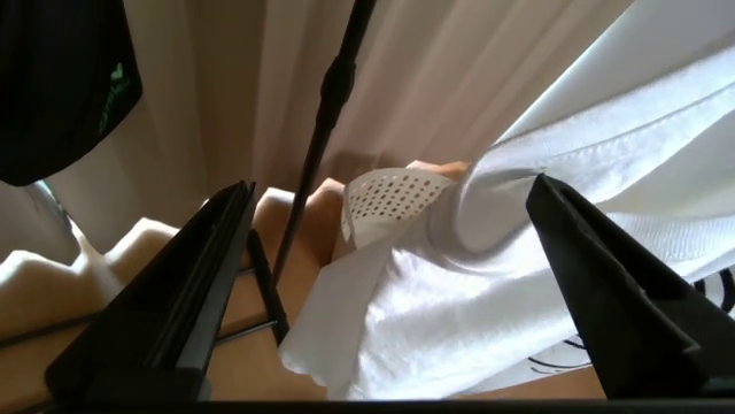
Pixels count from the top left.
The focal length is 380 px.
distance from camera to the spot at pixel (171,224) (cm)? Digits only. 103.7
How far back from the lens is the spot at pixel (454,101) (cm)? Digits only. 105.4
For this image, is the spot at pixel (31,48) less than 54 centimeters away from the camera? yes
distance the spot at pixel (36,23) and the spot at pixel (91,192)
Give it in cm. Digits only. 56.1
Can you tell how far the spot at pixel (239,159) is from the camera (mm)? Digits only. 906
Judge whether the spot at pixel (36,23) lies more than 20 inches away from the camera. no
